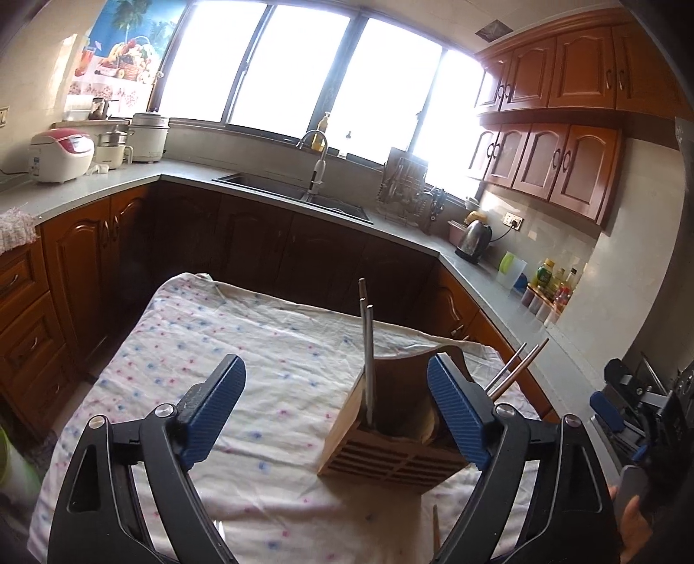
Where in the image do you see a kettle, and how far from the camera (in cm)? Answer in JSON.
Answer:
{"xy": [475, 237], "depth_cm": 125.5}

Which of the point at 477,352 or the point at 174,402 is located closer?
the point at 174,402

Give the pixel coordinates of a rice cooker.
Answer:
[61, 156]

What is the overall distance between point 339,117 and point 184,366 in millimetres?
1779

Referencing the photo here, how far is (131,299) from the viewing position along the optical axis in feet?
3.54

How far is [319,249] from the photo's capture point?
1.22 meters

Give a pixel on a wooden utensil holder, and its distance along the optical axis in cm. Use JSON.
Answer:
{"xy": [393, 451], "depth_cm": 20.7}

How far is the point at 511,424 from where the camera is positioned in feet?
0.21

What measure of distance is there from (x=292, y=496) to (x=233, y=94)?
209.5cm

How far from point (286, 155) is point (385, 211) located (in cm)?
71.2

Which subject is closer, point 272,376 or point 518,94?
point 272,376

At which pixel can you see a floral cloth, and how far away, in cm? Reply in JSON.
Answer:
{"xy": [289, 390], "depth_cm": 34.8}

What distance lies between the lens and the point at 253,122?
5.176 feet

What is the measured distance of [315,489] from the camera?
0.23 m

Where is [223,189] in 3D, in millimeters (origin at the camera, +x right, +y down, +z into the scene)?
(-492, -422, 1067)

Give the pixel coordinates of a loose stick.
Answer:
(436, 525)

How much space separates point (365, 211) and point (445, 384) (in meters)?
1.46

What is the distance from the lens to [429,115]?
5.102ft

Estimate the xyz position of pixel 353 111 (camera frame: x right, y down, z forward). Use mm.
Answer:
(132, -1178, 1549)

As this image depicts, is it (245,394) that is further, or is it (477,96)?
(477,96)

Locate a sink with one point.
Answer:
[295,191]

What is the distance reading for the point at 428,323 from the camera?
116.1 centimetres

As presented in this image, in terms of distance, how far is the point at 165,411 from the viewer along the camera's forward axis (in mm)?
68
